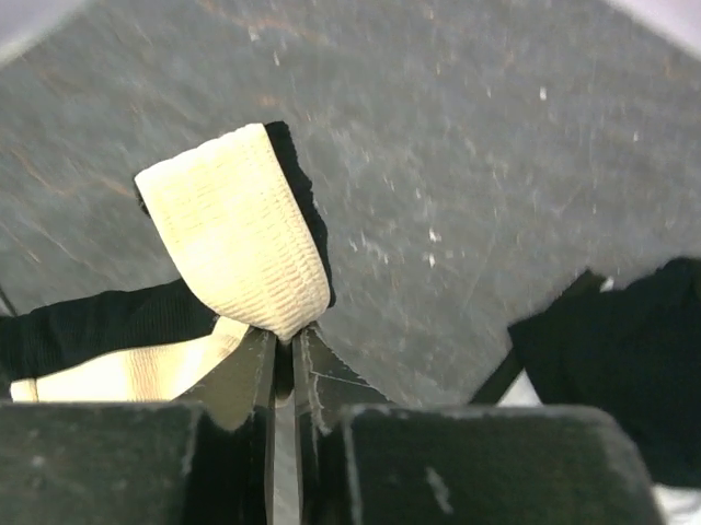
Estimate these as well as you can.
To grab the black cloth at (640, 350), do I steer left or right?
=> Easy: right.
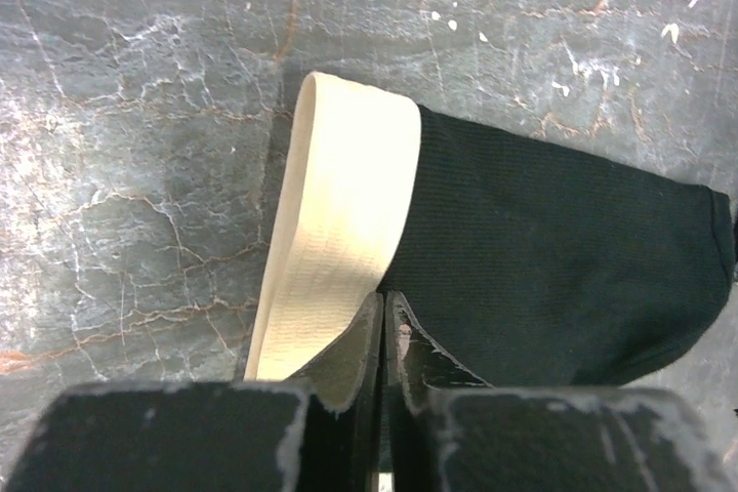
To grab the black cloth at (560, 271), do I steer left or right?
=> Easy: right.
